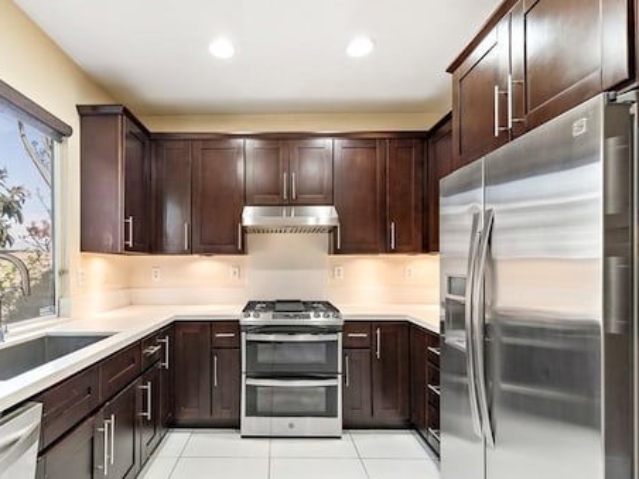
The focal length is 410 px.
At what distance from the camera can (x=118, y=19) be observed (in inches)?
85.3

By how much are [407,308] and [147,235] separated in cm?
225

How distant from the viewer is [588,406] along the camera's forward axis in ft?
4.09

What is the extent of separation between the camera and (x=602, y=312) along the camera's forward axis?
1.21m

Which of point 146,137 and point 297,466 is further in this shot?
point 146,137

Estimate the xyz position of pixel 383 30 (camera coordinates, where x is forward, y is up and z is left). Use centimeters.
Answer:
(245, 120, -35)

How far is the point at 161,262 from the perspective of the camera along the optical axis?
11.8 feet

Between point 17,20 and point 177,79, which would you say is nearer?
point 17,20

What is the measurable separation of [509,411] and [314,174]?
236 cm

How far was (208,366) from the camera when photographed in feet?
9.66

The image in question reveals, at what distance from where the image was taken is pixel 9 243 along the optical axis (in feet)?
6.76

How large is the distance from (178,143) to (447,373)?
106 inches

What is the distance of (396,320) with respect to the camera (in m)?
3.10

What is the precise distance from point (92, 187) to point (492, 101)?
2.52m

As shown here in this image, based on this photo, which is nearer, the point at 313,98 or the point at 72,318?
the point at 72,318

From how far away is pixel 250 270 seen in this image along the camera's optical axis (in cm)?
366

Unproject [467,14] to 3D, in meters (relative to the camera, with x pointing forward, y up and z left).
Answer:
(2.35, 1.21, -0.78)

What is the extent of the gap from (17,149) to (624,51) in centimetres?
269

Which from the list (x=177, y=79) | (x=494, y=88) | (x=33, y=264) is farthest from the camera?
(x=177, y=79)

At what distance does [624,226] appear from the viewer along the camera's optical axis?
1.21 meters

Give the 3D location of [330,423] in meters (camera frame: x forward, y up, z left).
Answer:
(2.92, -1.34, -0.06)

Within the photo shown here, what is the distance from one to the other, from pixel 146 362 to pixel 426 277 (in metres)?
2.50

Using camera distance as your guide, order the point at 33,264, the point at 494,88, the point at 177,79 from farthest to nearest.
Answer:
the point at 177,79
the point at 33,264
the point at 494,88
